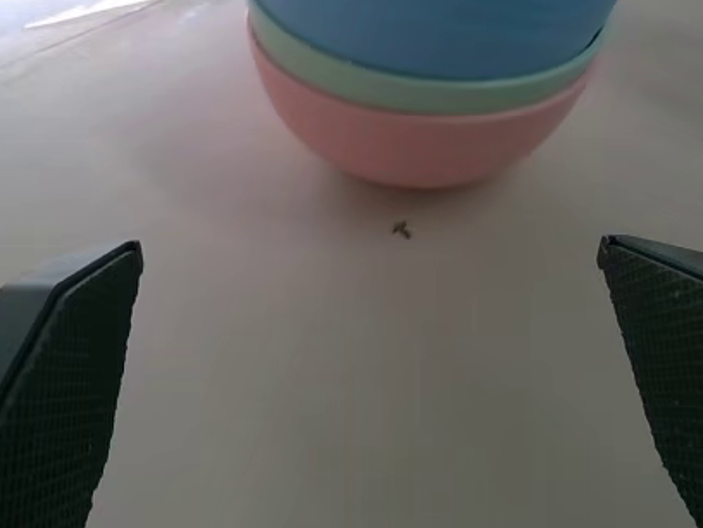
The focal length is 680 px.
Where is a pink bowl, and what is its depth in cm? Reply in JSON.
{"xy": [385, 147], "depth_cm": 22.1}
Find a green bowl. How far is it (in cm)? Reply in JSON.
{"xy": [357, 85], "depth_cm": 20.5}
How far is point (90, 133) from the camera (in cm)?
29.5
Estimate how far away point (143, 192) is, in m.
0.265
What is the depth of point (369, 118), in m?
0.212
